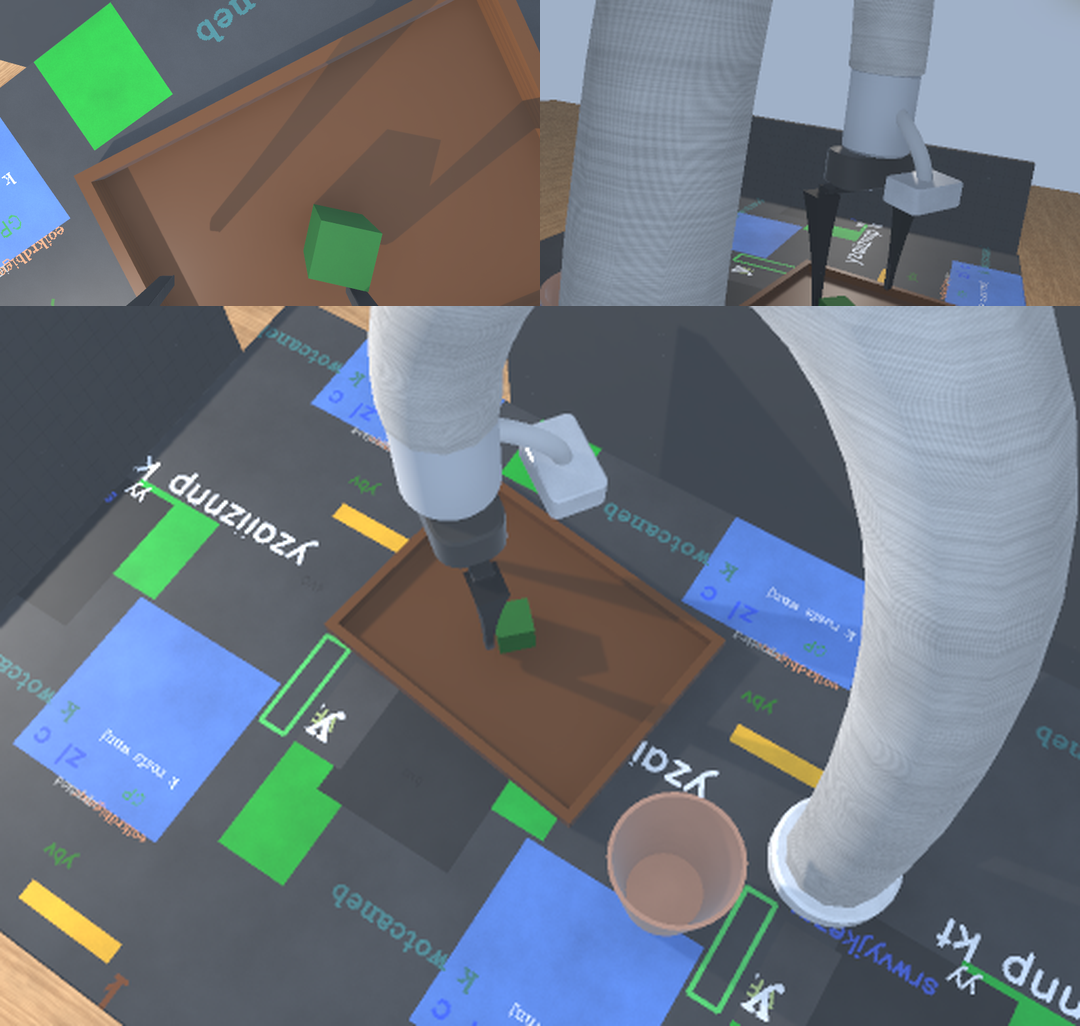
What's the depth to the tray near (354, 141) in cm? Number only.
13.8

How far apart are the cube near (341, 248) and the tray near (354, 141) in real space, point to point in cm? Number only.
5.8

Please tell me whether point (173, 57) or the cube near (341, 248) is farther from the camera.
point (173, 57)

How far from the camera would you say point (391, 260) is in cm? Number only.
14.1

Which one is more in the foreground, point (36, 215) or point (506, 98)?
point (506, 98)

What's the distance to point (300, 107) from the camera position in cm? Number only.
13.9

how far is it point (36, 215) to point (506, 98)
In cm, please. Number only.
28.5

